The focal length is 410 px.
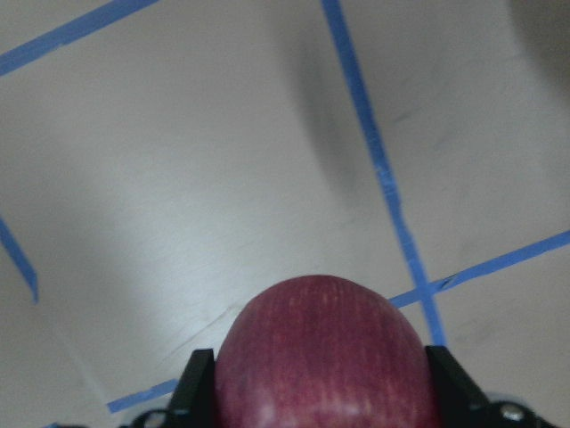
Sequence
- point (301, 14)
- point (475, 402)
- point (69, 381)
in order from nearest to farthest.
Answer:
point (475, 402), point (301, 14), point (69, 381)

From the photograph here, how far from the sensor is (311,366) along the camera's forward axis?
114mm

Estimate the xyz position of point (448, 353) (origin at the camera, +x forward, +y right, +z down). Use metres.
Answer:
(0.141, 0.055, 0.047)

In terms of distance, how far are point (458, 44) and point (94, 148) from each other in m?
0.24

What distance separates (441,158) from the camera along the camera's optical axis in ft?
0.90

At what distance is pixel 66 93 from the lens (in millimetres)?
254

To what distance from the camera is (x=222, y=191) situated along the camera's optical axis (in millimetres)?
275

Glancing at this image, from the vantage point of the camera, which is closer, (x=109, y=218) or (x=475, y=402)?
(x=475, y=402)

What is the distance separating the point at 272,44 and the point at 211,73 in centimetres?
4.1

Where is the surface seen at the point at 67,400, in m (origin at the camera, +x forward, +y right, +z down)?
(0.319, -0.170, 0.145)

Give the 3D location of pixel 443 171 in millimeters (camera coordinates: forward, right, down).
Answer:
(278, 105, -28)

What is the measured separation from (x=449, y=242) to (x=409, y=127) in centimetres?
8.8

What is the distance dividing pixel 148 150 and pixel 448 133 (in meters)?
0.20

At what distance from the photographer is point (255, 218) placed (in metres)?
0.28

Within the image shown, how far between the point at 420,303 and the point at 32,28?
312mm

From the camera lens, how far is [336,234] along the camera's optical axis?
28.8cm

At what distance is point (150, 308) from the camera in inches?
11.77

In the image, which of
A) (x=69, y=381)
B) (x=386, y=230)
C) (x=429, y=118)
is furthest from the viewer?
(x=69, y=381)

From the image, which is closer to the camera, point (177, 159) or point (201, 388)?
point (201, 388)

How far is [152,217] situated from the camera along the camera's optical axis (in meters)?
0.28

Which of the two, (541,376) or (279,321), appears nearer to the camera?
(279,321)

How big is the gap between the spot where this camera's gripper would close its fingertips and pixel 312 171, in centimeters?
14.3

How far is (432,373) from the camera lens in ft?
0.45

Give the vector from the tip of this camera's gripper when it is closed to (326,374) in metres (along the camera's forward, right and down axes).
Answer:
(-0.047, -0.001, -0.014)

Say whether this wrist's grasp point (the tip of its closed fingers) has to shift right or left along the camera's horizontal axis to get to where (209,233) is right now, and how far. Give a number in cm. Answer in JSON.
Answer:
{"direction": "left", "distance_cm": 6.5}

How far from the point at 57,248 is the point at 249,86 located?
17.0 centimetres

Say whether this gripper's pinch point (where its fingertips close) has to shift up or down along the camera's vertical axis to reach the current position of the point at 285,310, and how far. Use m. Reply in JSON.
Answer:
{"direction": "up", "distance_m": 0.027}
